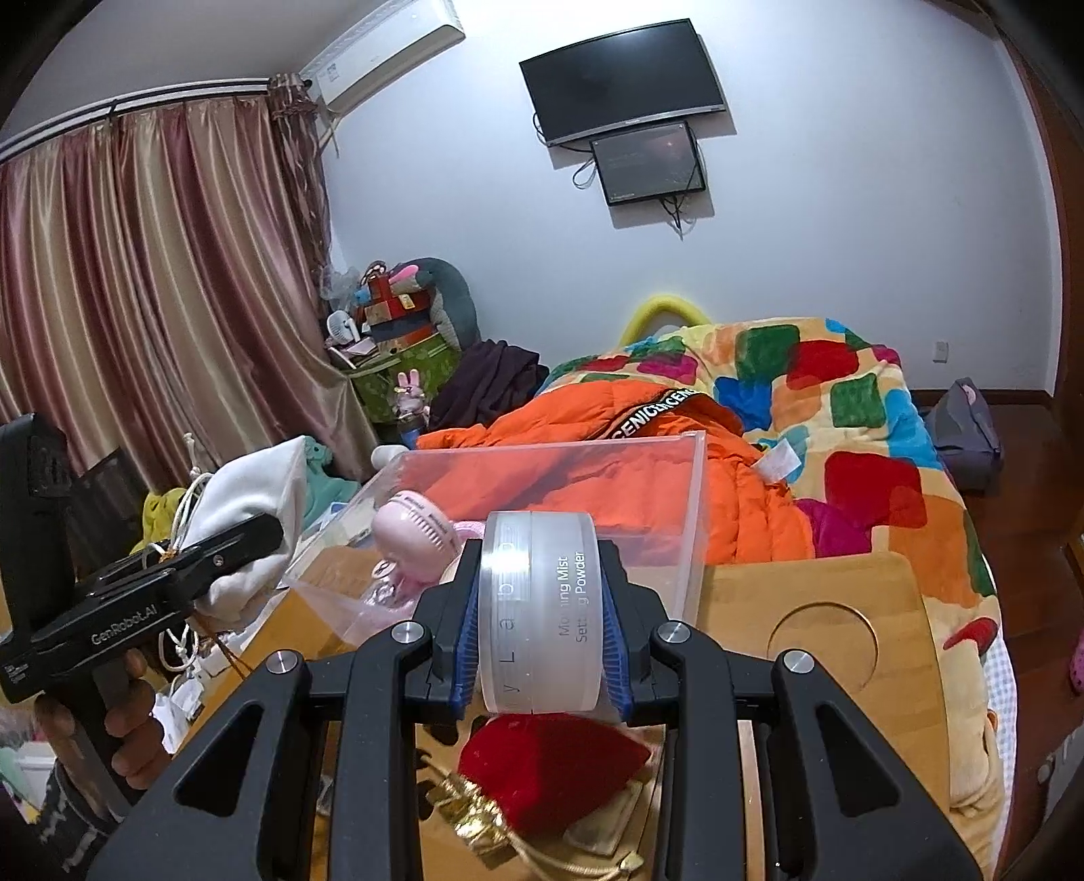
**A scanner reads this picture one horizontal line at a time, beginning with the bottom line. Which of the powder jar or the red pouch does it reach first?
[A] the red pouch
[B] the powder jar**
A

**If the picture were mirrored top-to-bottom, would the red pouch then sit nearer the bottom edge than the pink fan?
[A] no
[B] yes**
A

**Under the rule 'ignore the pink fan unless it is the farther of it and the red pouch from the lens', is the pink fan ignored?
[A] no
[B] yes**
A

